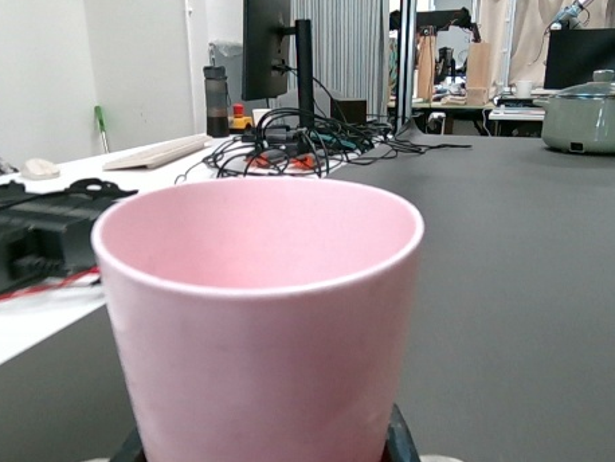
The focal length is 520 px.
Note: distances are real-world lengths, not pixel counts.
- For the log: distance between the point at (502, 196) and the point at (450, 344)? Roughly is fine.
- 53 centimeters
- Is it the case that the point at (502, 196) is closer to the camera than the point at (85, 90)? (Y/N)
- Y
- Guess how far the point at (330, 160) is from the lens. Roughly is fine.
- 123 centimeters
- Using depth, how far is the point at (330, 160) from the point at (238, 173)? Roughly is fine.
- 23 centimeters
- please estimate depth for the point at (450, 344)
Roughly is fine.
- 39 centimeters
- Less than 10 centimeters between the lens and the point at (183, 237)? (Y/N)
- N
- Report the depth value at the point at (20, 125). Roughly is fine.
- 240 centimeters
